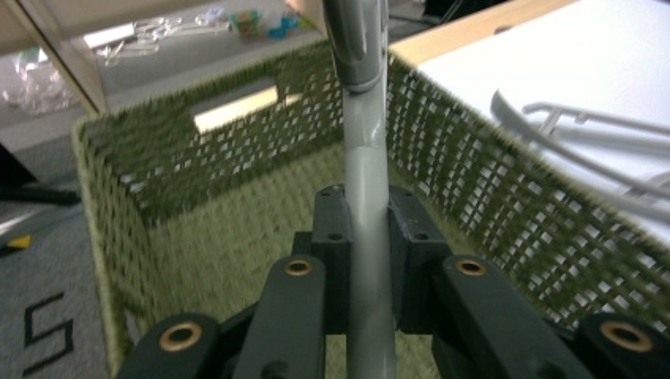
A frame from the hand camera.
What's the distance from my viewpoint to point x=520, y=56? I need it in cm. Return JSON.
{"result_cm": 49.3}
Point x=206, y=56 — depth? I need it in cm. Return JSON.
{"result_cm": 161.5}
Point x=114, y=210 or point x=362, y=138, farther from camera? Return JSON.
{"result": "point x=114, y=210"}
